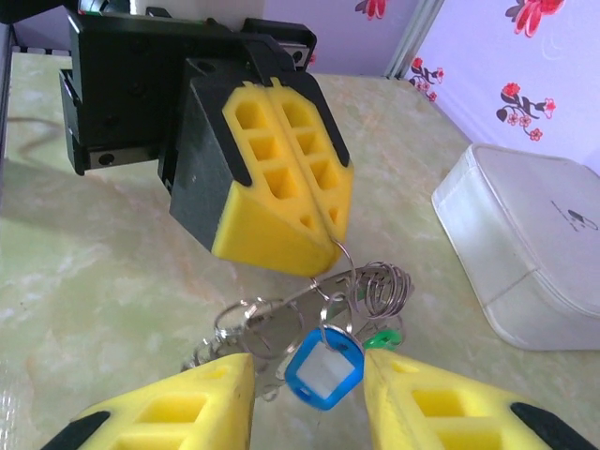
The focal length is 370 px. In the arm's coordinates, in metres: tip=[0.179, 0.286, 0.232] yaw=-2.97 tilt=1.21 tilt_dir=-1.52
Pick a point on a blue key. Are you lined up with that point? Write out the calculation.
Blue key: at (323, 370)
Where the gripper would land, going straight down: below the picture
Error right in the picture ≈ 0.012 m
Error up in the picture ≈ 0.010 m
Picture right, in the arm's axes = (cos(yaw), sin(yaw)) = (cos(-2.97), sin(-2.97)) = (-0.985, -0.171)
Picture up, in the arm's axes = (-sin(yaw), cos(yaw)) = (0.171, -0.985)
Move = error right × picture right + error up × picture up = 0.012 × (-0.985, -0.171) + 0.010 × (0.171, -0.985) = (-0.010, -0.012) m
Goal = tip + move = (0.179, 0.286) + (-0.010, -0.012) = (0.169, 0.274) m
Distance to move = √((-0.010)² + (-0.012)²) = 0.016 m
Lined up (within 0.02 m)? 0.016 < 0.02, so yes
